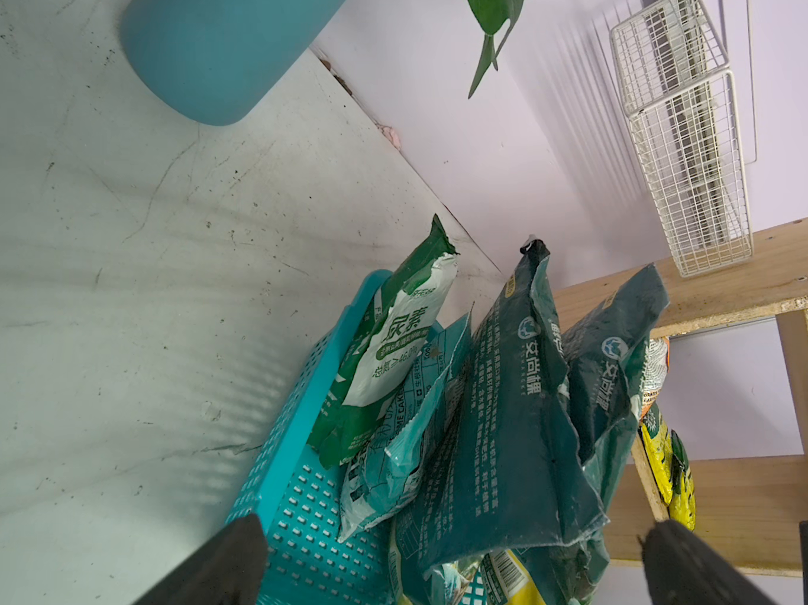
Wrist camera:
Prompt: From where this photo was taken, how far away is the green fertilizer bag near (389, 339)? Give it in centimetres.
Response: Estimated at 28.3 cm.

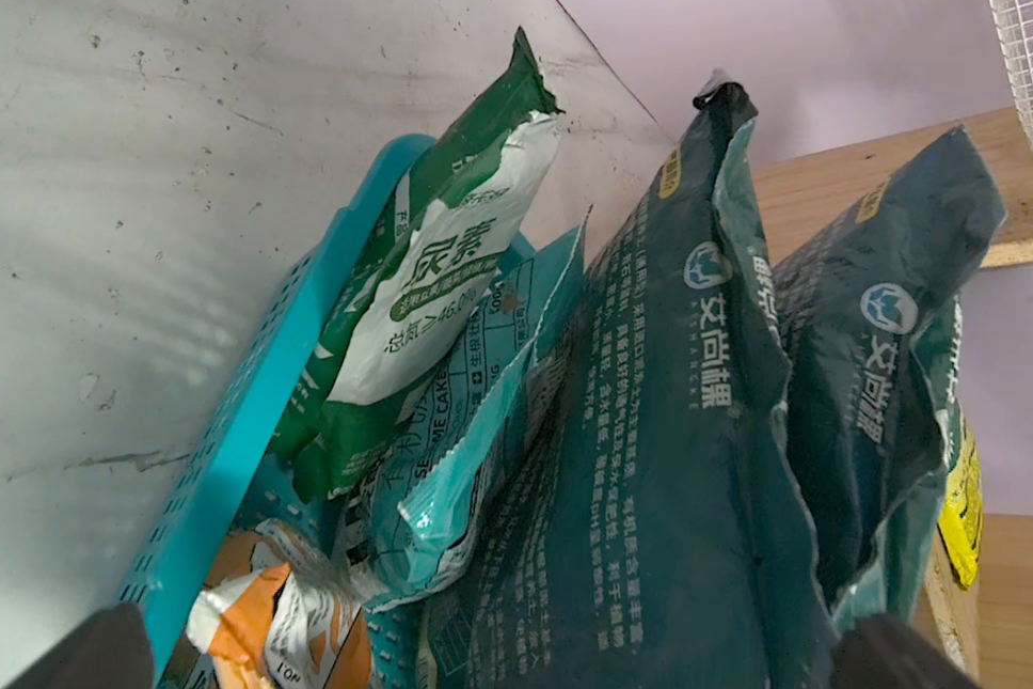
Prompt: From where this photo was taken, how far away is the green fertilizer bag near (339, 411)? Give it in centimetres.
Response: Estimated at 28.3 cm.

